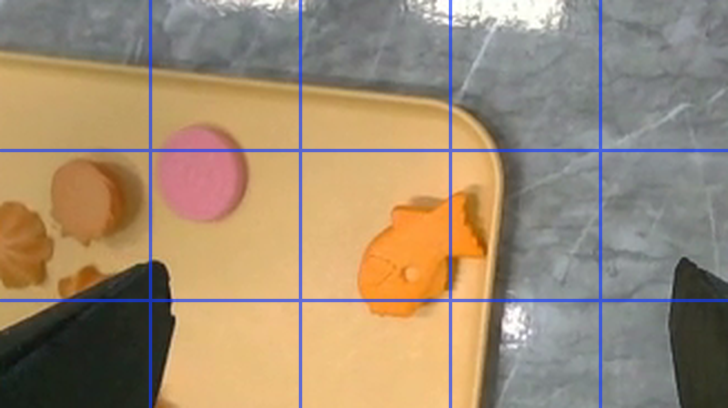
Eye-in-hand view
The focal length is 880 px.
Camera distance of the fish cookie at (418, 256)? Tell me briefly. 36.2 centimetres from the camera.
